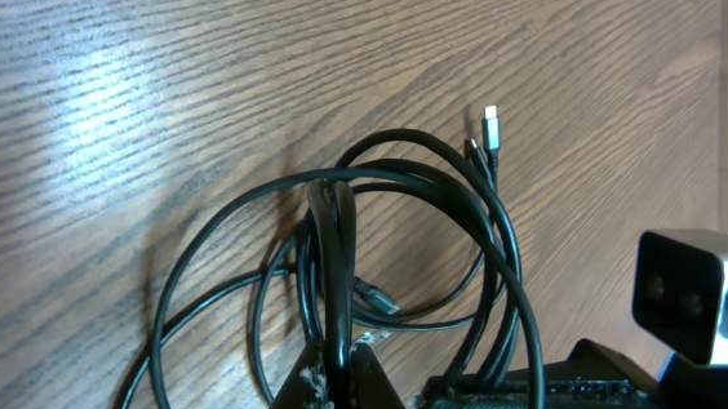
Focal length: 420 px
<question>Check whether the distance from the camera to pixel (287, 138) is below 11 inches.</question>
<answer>Yes</answer>
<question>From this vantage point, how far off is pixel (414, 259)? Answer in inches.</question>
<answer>10.7 inches</answer>
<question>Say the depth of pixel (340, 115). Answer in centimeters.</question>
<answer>22.4 centimeters</answer>
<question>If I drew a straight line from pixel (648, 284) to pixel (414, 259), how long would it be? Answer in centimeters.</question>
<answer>12.9 centimeters</answer>
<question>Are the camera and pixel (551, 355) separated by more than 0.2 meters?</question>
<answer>Yes</answer>
